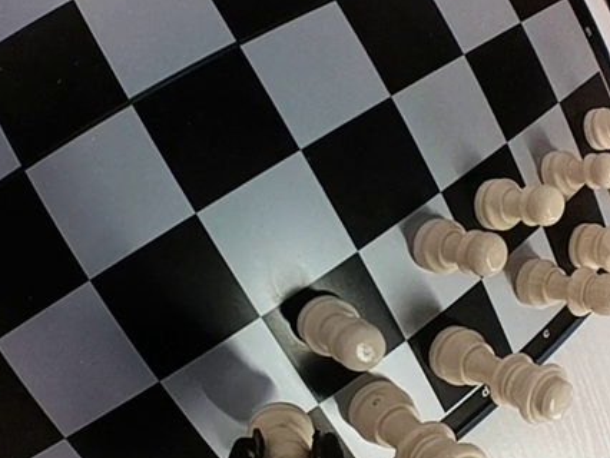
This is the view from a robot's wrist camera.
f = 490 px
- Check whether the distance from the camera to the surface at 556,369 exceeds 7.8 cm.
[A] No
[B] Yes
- [B] Yes
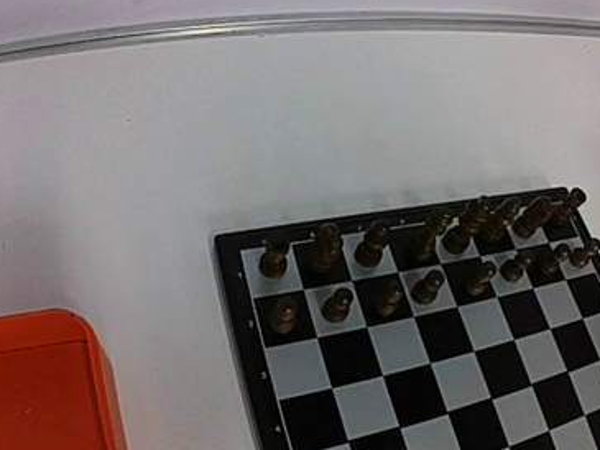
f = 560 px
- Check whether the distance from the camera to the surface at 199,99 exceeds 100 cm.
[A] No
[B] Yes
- [A] No
